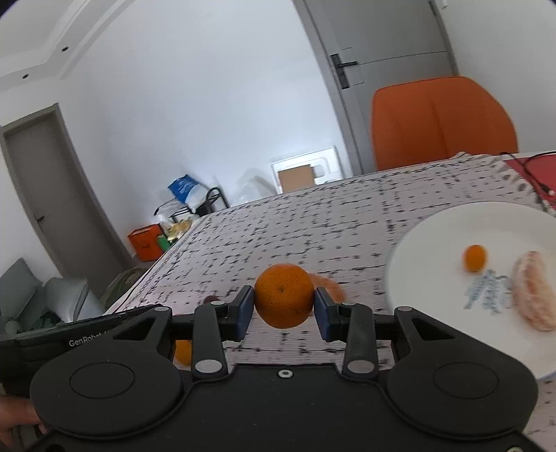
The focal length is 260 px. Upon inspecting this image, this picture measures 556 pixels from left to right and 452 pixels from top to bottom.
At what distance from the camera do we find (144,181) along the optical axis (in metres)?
2.132

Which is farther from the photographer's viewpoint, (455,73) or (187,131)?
(187,131)

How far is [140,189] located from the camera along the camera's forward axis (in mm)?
2186

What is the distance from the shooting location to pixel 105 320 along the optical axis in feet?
0.442

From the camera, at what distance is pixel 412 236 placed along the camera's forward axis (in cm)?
23.2

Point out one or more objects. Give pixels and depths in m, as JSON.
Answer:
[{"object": "small orange", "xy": [474, 257], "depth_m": 0.188}]

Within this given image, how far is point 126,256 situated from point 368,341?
2959mm

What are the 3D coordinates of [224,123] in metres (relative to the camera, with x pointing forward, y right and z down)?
(1.730, -0.444, -0.766)

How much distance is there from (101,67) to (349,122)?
225.7cm

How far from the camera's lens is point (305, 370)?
56 mm

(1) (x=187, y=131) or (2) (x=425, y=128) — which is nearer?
(2) (x=425, y=128)

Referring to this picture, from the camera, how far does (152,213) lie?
90.67 inches

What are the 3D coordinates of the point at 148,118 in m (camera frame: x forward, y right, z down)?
(1.794, -1.137, -0.927)

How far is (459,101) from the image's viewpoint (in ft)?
1.884

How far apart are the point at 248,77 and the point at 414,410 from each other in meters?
1.839

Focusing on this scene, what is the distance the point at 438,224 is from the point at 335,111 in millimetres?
1488

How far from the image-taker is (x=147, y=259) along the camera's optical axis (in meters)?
2.437

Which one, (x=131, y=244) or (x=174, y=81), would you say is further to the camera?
(x=131, y=244)
